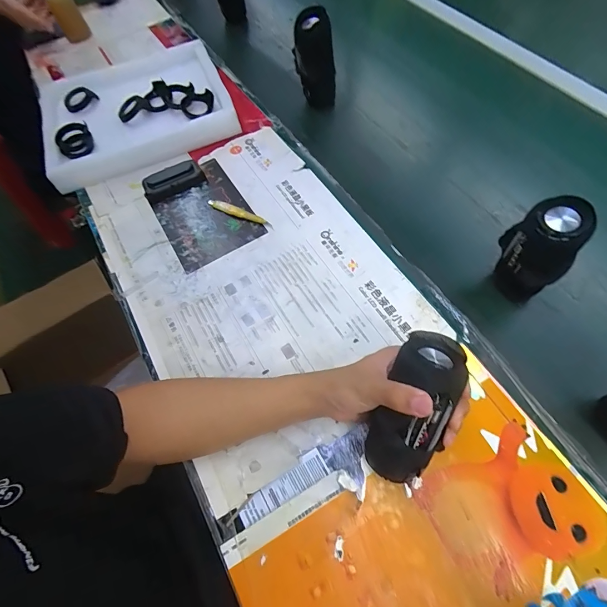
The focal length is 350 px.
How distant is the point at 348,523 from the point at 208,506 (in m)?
0.160

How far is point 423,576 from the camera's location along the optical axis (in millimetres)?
355

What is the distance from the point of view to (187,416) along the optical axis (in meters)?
0.391

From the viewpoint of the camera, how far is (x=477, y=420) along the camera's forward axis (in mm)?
412

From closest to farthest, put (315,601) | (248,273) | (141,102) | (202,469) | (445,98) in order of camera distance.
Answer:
(315,601)
(202,469)
(248,273)
(141,102)
(445,98)

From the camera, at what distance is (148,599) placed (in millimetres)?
408

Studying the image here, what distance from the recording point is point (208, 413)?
394mm

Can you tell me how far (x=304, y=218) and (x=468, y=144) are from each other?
1196mm

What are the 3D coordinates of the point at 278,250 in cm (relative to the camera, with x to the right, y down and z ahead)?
(-4.0, -8.4, 55.5)

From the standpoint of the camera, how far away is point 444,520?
374 mm

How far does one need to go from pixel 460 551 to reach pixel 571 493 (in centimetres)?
13.6

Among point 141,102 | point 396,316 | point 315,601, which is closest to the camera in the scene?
point 315,601

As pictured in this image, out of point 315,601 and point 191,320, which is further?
point 191,320

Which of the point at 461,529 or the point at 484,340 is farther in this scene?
the point at 484,340

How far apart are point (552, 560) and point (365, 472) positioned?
196mm

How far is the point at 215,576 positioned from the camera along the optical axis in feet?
1.412

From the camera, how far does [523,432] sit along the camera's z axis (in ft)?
1.327

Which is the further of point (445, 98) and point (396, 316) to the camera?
point (445, 98)

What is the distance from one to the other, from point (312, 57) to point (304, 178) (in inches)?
9.21

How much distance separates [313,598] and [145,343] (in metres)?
0.370

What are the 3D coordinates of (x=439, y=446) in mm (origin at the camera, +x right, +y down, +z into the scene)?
(133, 139, 342)

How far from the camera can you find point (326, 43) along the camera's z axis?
0.625 metres

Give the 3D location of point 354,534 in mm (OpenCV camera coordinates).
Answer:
(55, 246, 373)
